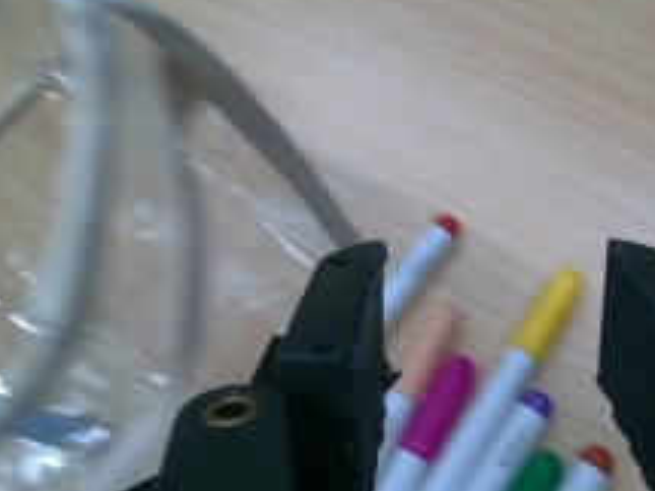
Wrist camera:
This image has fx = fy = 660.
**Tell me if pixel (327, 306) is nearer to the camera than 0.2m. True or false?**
true

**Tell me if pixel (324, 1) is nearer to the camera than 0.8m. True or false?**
true

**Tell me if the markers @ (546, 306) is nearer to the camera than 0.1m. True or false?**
false

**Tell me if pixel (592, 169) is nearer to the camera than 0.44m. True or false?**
true

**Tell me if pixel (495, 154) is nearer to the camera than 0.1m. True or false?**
false

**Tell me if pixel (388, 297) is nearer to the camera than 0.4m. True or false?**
true

